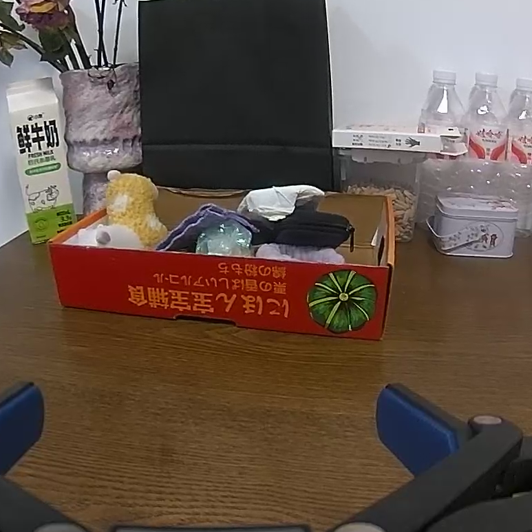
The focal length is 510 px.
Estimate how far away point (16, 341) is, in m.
0.460
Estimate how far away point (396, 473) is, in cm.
28.4
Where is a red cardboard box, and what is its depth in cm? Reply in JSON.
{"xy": [288, 296], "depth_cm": 43.4}
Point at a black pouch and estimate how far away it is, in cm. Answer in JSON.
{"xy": [304, 228], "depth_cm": 47.4}
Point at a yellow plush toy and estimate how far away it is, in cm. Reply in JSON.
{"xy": [132, 194], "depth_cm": 56.1}
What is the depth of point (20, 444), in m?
0.111
